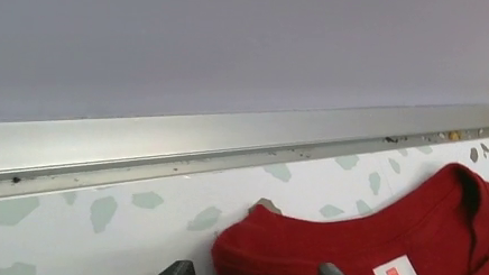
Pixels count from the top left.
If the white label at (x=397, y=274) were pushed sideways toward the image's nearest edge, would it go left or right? Right
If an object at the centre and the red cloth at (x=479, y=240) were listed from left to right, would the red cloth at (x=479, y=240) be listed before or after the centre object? After
